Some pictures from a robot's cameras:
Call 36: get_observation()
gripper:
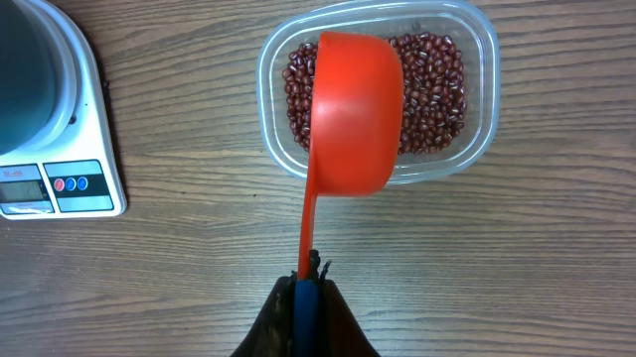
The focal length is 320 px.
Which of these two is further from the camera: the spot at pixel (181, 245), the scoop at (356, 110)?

The spot at pixel (181, 245), I'd say.

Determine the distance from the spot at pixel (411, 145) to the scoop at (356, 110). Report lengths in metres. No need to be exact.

Approximately 0.16 m.

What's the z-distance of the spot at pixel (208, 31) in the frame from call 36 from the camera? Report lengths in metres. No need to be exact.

It's roughly 0.30 m from the lens.

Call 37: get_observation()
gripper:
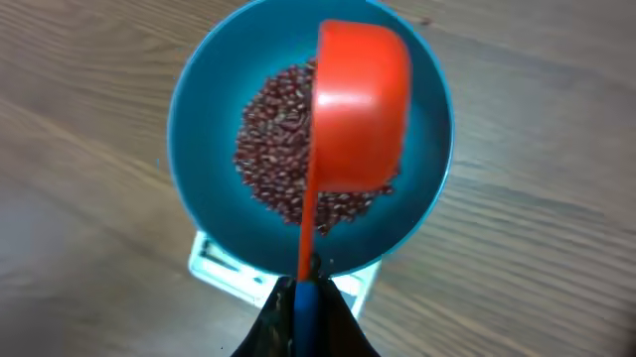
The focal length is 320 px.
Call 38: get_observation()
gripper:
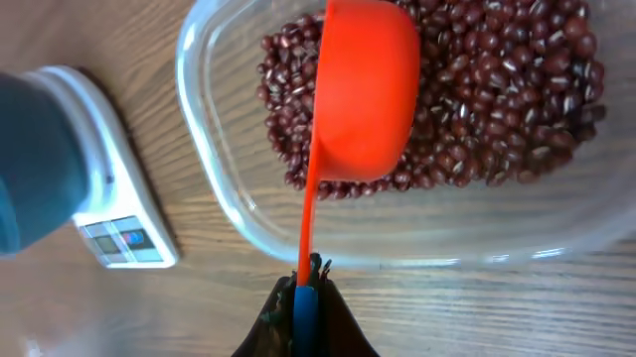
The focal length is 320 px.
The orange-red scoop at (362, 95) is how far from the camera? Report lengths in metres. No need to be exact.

Roughly 0.10 m.

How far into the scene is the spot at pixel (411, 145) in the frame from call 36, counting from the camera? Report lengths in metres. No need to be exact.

The depth is 0.25 m.

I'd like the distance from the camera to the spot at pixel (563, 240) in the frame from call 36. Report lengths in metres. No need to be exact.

The spot at pixel (563, 240) in the frame from call 36 sits about 0.28 m away.

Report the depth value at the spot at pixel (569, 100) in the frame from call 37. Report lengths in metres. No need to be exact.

Looks like 0.25 m.

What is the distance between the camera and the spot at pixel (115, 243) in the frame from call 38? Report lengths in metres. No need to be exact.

Close to 0.36 m.

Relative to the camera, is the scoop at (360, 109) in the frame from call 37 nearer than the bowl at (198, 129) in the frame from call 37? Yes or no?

Yes

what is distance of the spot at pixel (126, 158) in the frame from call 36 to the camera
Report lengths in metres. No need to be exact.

The camera is 0.33 m from the spot at pixel (126, 158) in the frame from call 36.

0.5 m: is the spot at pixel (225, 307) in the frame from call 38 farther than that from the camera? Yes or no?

No

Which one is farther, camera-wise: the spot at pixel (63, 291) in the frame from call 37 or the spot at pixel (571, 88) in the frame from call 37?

That would be the spot at pixel (63, 291) in the frame from call 37.

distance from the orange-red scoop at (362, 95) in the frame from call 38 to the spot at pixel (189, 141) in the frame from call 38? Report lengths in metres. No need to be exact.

approx 0.20 m

